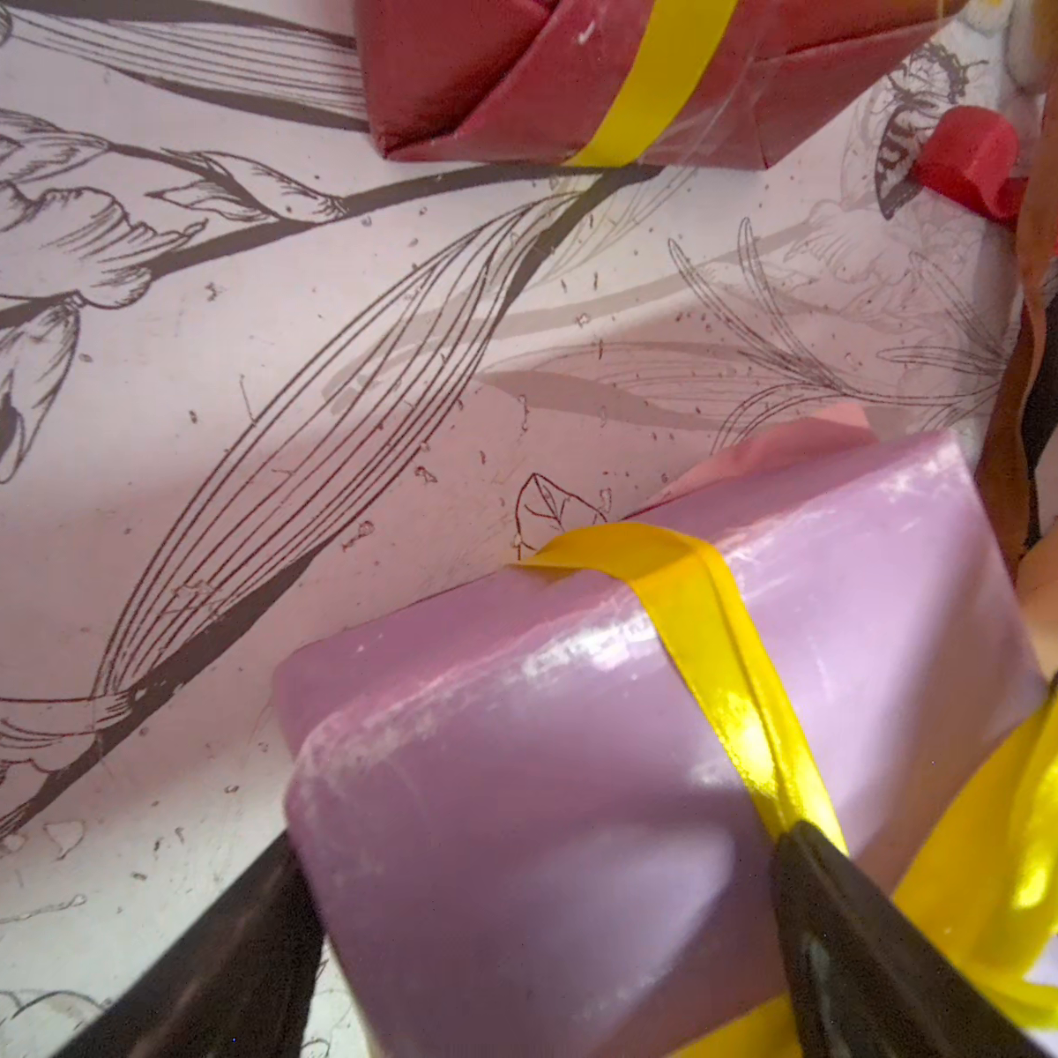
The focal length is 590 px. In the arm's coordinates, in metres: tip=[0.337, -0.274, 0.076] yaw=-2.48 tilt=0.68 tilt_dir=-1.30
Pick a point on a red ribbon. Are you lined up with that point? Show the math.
Red ribbon: at (979, 182)
Spot straight below the gripper: (554, 853)
Offset right in the picture ≈ 0.174 m
Offset up in the picture ≈ 0.178 m
Picture right, in the arm's axes = (cos(yaw), sin(yaw)) = (cos(-2.48), sin(-2.48)) = (-0.789, -0.614)
Picture up, in the arm's axes = (-sin(yaw), cos(yaw)) = (0.614, -0.789)
Move = offset right * picture right + offset up * picture up = 0.174 * (-0.789, -0.614) + 0.178 * (0.614, -0.789) = (-0.028, -0.247) m
New position = tip + move = (0.337, -0.274) + (-0.028, -0.247) = (0.309, -0.521) m
Length of the move = sqrt((-0.028)^2 + (-0.247)^2) = 0.249 m
Lined up (within 0.02 m)? 0.249 >= 0.02, so no
